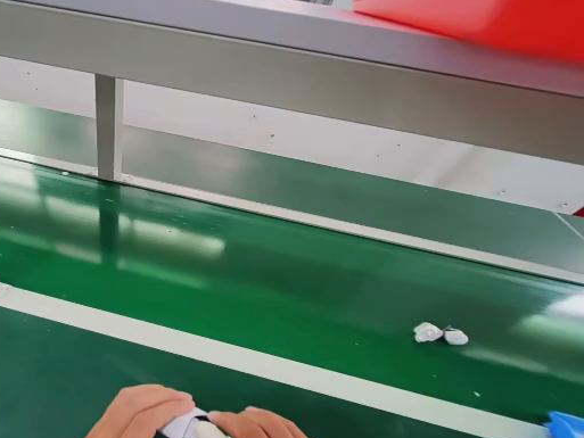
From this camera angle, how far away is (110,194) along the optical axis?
75.4 centimetres

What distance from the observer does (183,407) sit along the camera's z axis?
0.27 meters

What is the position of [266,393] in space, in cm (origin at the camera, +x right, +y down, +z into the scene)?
(-3.0, 27.4, 41.7)

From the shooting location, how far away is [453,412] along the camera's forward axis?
48.9cm

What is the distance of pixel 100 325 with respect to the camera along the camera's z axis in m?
0.41

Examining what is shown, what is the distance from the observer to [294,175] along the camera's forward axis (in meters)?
1.19

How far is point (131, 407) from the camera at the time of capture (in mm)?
252

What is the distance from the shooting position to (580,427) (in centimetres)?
51.8

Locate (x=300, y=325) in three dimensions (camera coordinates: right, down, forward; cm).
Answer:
(1.0, 22.0, 57.0)

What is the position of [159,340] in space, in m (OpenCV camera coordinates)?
(-0.163, 0.204, 0.415)

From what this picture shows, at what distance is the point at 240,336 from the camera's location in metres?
0.50

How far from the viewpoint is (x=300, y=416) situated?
0.41 metres

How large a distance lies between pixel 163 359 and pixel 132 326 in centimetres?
6.7
